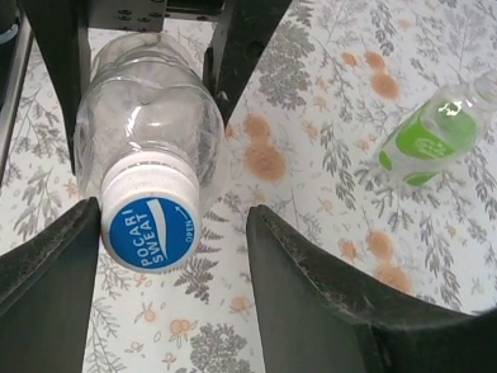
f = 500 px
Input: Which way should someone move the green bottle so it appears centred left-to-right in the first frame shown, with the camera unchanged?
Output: Left.
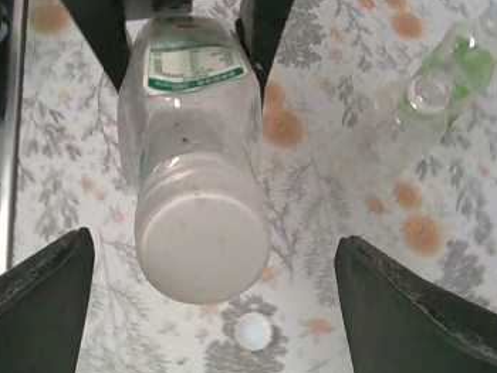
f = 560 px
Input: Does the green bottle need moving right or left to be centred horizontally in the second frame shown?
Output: Left.
